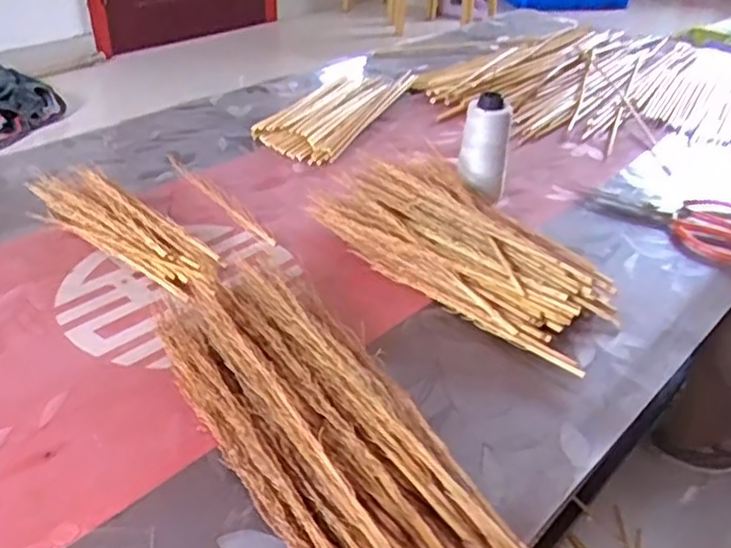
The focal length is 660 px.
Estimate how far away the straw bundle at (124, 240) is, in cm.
60.3
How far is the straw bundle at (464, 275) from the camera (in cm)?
58.4
